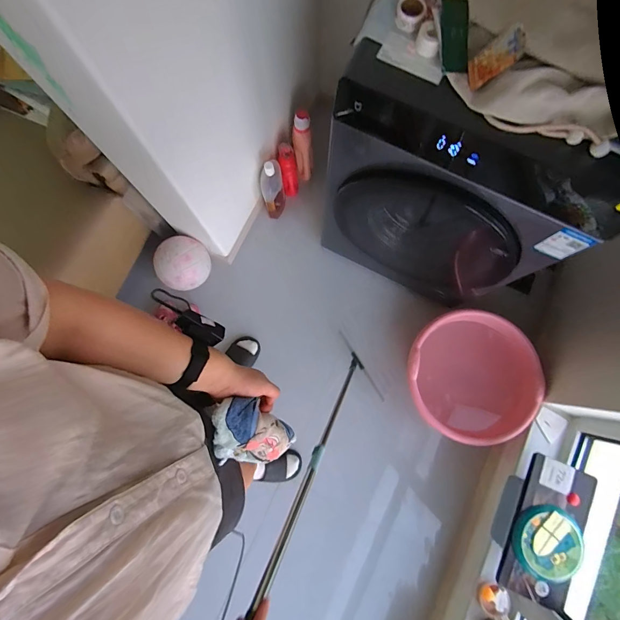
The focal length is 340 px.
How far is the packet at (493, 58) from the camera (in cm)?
58.6
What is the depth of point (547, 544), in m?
0.91
